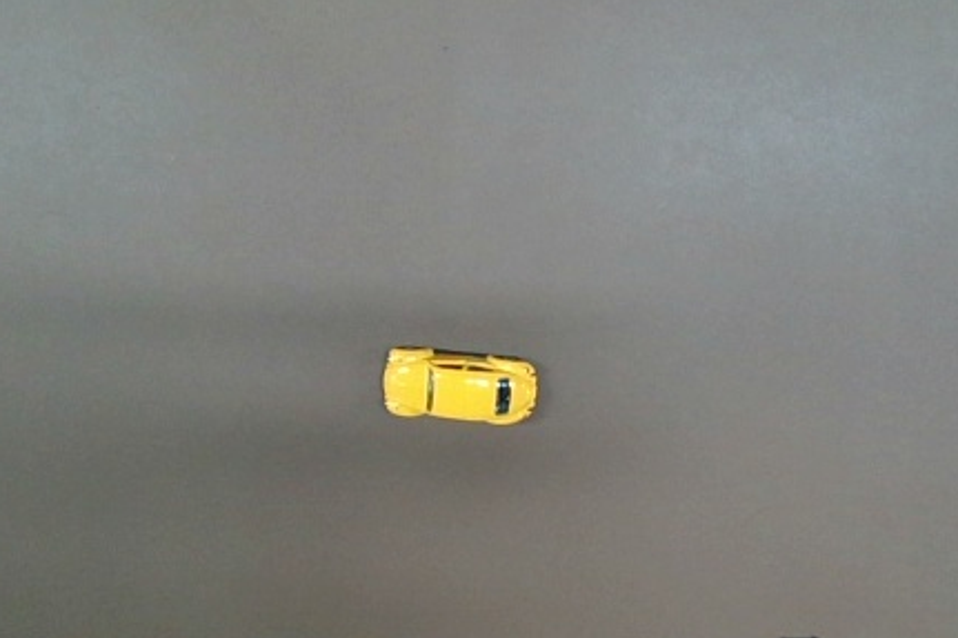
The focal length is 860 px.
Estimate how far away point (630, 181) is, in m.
0.587
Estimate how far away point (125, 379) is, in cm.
62.5
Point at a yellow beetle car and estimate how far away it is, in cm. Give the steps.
Location: (479, 387)
Edges: (383, 378), (535, 393)
Apparent span = √((535 - 383)² + (393 - 378)²) = 153 px
Actual span ≈ 10.3 cm
Depth = focal length × actual span / apparent span = 860 × 10.3 / 153 = 57.9 cm
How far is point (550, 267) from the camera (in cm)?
59.8
